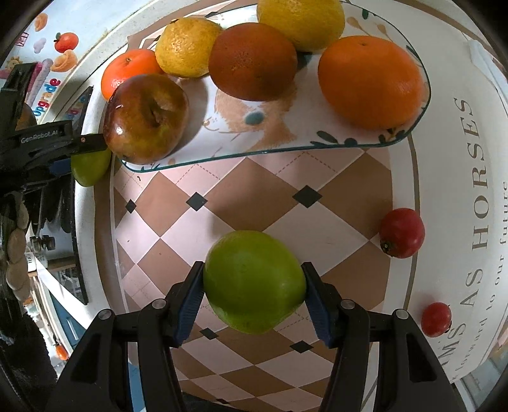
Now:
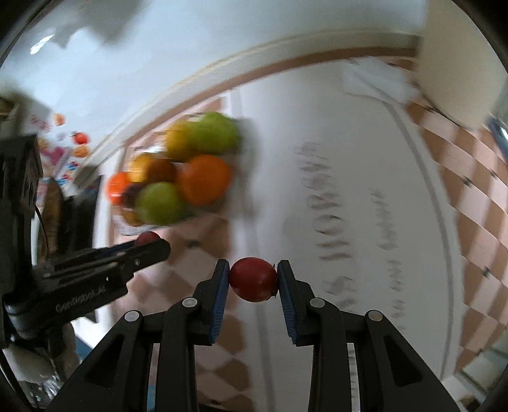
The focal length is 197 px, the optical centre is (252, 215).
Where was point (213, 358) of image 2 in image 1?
[313, 374]
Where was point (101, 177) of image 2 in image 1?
[91, 89]
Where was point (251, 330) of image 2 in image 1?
hidden
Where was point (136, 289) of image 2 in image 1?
[155, 270]
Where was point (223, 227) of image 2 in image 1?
[378, 173]
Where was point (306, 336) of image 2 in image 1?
on the gripper
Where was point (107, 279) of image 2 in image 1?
on the gripper
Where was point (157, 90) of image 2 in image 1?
out of view
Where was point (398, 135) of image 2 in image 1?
out of view
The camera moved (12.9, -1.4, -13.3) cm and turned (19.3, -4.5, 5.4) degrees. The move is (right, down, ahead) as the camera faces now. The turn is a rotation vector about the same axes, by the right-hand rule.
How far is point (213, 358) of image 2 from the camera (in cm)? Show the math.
Same point in image 1: (313, 374)
Lens distortion: too large to triangulate
Depth ≈ 20.2 cm
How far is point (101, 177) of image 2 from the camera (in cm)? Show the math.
Same point in image 1: (91, 89)
Lens distortion: too large to triangulate
Depth ≈ 43.0 cm
